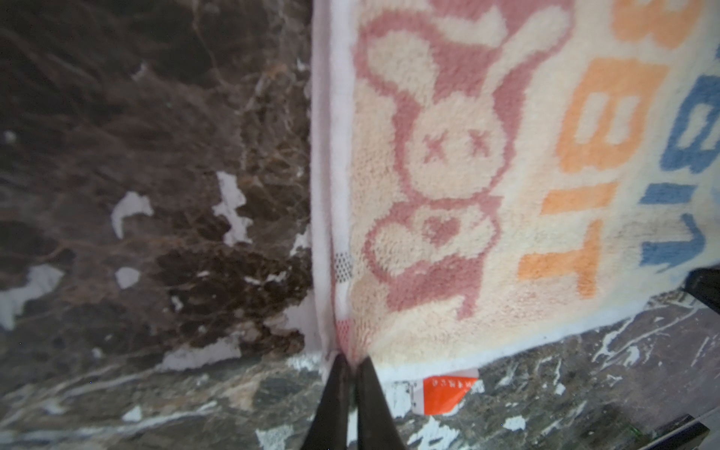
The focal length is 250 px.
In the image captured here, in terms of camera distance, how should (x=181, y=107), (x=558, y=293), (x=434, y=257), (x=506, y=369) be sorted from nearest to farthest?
(x=181, y=107) → (x=434, y=257) → (x=558, y=293) → (x=506, y=369)

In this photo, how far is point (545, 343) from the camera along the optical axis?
0.15 meters

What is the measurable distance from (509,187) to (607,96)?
0.147ft

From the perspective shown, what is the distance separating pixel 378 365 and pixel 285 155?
8.2 cm

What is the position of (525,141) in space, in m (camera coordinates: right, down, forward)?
(0.059, -0.026, 0.085)

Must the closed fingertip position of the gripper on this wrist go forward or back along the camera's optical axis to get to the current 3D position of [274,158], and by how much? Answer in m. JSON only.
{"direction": "back", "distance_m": 0.023}

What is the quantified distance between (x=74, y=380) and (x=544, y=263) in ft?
0.57

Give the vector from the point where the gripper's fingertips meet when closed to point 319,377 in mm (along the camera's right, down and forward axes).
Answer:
(-12, 9, 12)

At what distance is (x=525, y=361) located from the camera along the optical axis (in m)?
0.15

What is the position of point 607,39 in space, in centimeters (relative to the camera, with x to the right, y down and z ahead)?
(8.2, -5.5, 8.1)

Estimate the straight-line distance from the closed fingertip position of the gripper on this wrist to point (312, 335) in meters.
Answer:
0.02

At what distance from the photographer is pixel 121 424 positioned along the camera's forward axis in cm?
8.7

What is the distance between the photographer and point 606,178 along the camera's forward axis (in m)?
0.10

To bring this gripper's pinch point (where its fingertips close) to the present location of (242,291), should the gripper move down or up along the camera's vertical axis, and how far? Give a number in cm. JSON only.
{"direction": "up", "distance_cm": 3.0}

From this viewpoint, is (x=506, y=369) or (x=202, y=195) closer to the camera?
(x=202, y=195)

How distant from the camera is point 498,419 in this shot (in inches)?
6.52

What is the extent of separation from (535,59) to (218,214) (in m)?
0.10

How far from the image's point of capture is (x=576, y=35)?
3.03 inches

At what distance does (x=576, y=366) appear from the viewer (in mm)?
170

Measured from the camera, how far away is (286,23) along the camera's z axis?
61 millimetres

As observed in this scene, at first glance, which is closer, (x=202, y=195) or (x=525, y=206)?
(x=202, y=195)

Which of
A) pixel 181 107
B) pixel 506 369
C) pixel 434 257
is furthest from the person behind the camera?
pixel 506 369

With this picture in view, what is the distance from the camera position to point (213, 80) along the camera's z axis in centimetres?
6.1

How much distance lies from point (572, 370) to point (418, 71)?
212mm

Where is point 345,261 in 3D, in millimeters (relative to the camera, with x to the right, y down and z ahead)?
(-2, 12, 86)

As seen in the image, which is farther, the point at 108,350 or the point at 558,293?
the point at 558,293

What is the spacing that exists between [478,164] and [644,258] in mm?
131
